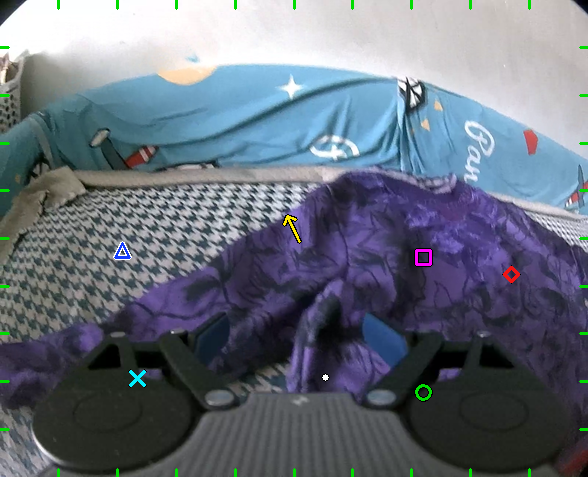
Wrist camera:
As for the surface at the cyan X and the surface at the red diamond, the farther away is the surface at the red diamond.
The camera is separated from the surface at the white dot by 204 mm.
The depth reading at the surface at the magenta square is 310 mm.
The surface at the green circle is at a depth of 61 mm.
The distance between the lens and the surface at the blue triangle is 283 mm.
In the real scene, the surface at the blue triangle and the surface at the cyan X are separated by 279 mm, point to point.
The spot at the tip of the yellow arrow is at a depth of 328 mm.
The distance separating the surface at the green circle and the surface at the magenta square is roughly 275 mm.
